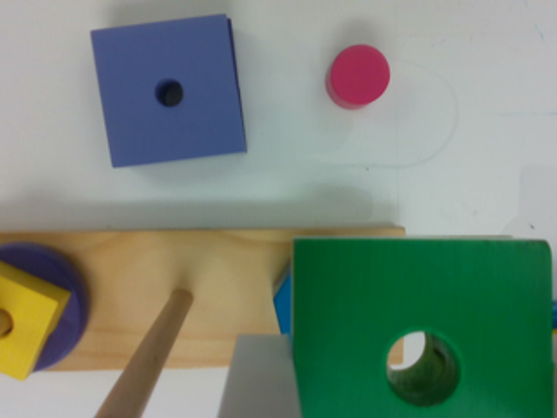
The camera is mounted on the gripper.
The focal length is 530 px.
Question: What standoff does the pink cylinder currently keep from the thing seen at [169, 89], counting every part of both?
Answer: 5.2 cm

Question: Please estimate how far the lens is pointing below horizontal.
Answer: 85°

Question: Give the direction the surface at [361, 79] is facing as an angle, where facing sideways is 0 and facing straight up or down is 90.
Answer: 85°

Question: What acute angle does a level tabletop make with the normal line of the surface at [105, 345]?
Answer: 89°

